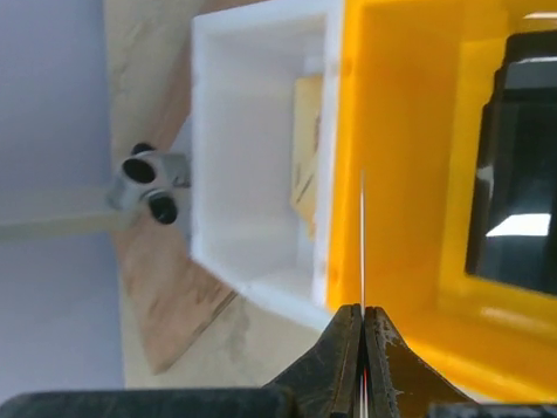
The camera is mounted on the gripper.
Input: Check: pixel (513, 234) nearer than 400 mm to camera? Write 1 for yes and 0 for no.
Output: 1
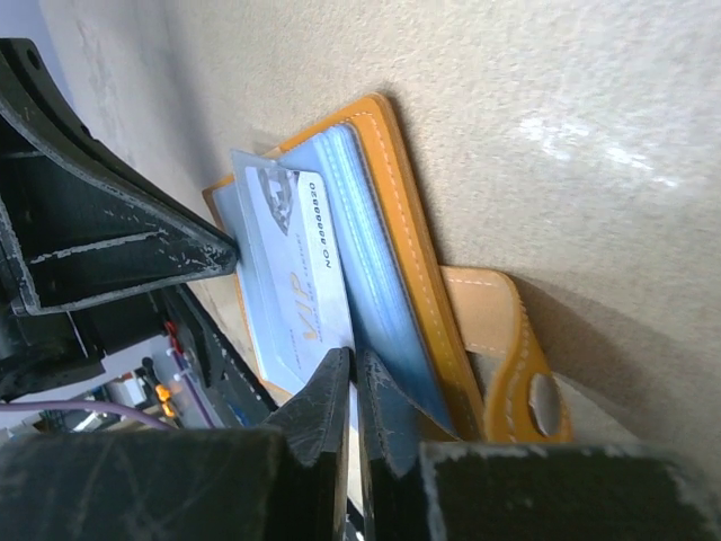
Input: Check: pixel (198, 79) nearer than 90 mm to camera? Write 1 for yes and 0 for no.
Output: 0
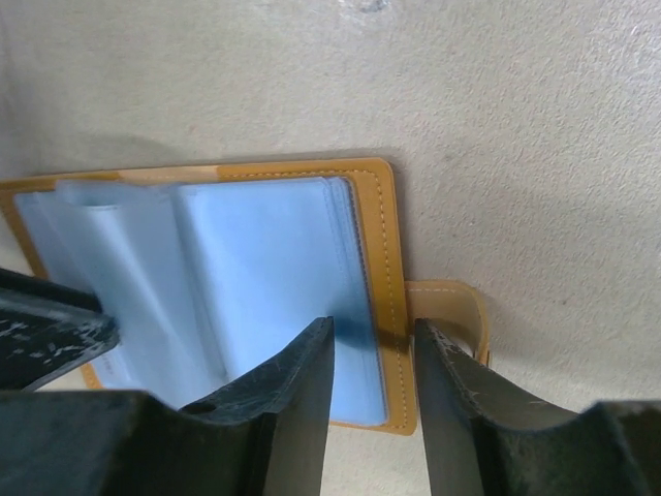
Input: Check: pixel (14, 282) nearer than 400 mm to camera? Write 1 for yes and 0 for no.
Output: 1
